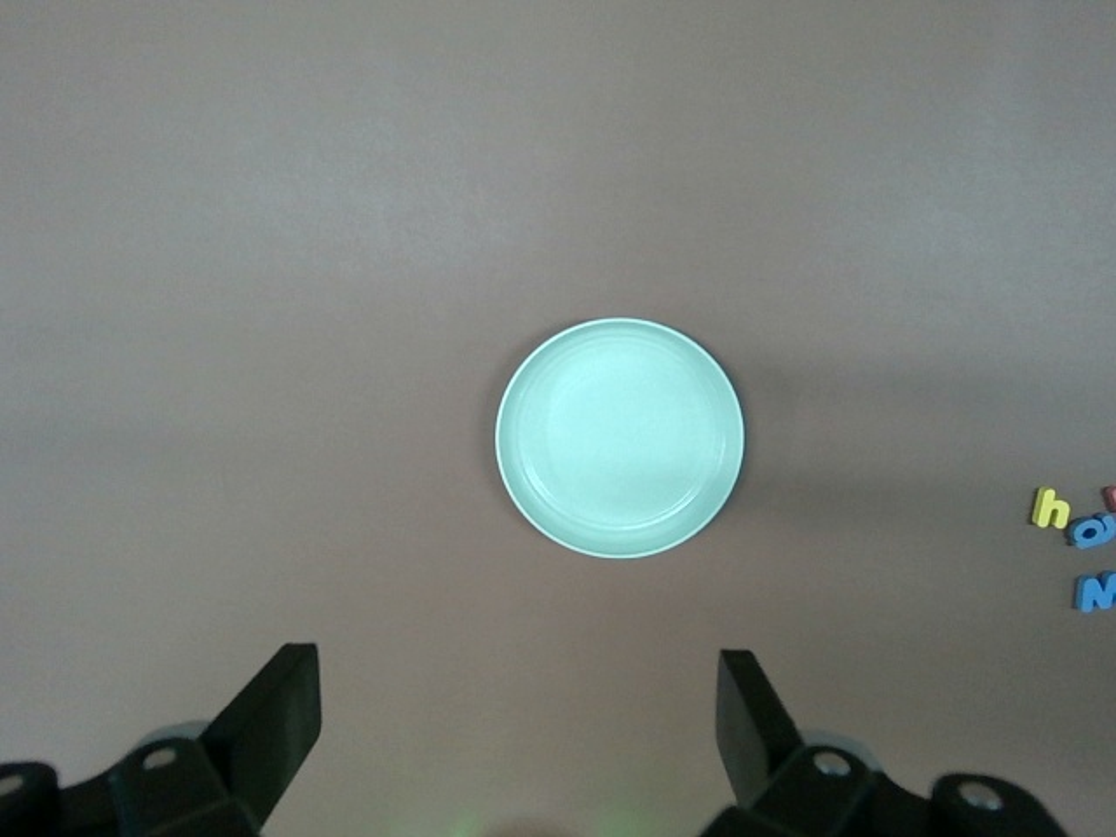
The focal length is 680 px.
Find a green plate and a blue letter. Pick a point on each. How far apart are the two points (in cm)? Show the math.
Green plate: pixel (621, 419), depth ≈ 56.1 cm
Blue letter: pixel (1090, 593), depth ≈ 57.2 cm
Difference across the image ≈ 42.9 cm
Depth difference = 57.2 − 56.1 = 1.1 cm
Distance = √(difference across the image² + depth difference²) = √(42.9² + 1.1²) = 42.9 cm
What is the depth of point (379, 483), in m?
0.588
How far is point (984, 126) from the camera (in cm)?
50.3
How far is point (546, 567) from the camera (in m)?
0.597
